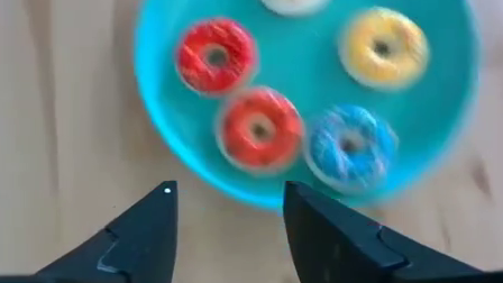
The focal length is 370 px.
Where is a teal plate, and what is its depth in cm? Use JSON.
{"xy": [166, 101], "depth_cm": 23.0}
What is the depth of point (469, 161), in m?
0.218
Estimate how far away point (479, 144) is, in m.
0.220
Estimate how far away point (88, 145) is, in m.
0.235
